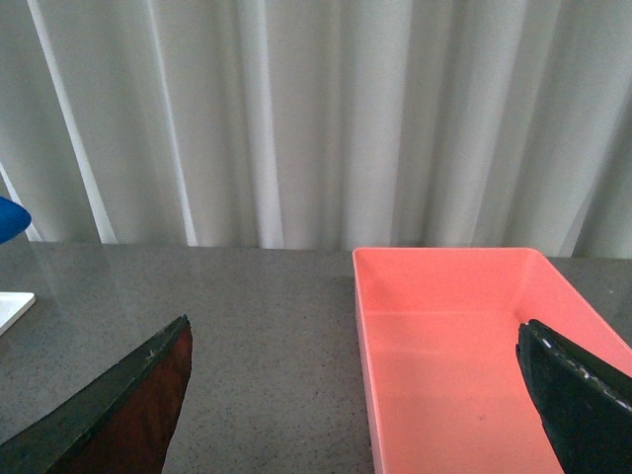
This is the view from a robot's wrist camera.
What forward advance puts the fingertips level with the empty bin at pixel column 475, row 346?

29 centimeters

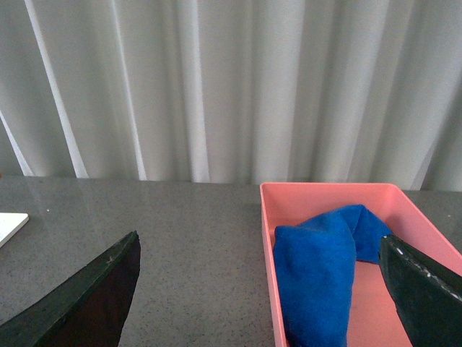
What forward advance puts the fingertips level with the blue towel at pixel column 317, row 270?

19 centimeters

